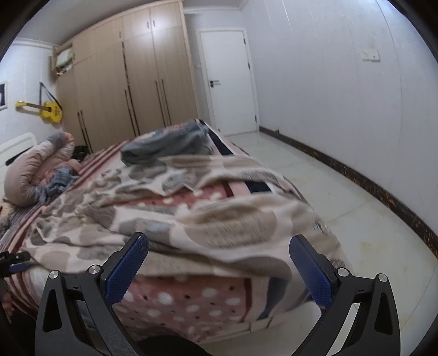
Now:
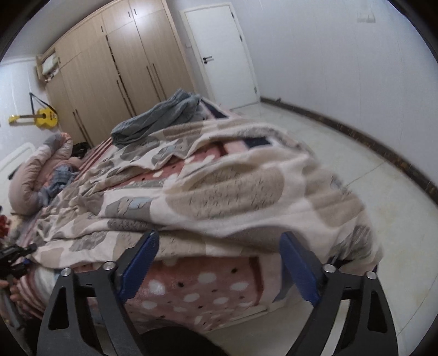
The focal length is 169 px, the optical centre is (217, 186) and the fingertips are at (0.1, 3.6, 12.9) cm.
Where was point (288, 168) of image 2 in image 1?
[281, 213]
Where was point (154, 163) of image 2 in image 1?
[164, 189]
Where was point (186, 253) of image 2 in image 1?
[198, 272]
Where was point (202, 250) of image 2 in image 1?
[210, 271]
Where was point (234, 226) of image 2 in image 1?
[238, 255]
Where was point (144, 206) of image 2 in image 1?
[163, 231]
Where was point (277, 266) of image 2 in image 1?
[265, 288]
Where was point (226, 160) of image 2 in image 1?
[234, 202]
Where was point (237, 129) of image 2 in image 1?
[241, 171]
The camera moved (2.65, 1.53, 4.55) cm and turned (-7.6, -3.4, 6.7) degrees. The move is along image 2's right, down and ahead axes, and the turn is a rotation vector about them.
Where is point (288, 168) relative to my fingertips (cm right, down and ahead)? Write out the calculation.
Match in image 1: (281, 213)
Lens distortion: too large to triangulate
Depth by eye ≈ 15.9 cm
Right of the camera ≈ 7.2 cm
Down from the camera ≈ -1.8 cm
Offset = (right, down, depth) - fingertips = (7.2, -1.8, 15.9) - (0.1, 3.6, 12.9) = (7.1, -5.4, 3.0) cm
Between the fingers? no
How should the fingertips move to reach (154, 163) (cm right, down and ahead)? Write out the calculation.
Match in image 1: (164, 189)
Lens distortion: too large to triangulate
Depth by eye ≈ 29.2 cm
Right of the camera ≈ -11.5 cm
Down from the camera ≈ -4.3 cm
Offset = (right, down, depth) - fingertips = (-11.5, -4.3, 29.2) - (0.1, 3.6, 12.9) = (-11.6, -7.9, 16.3) cm
Between the fingers? no
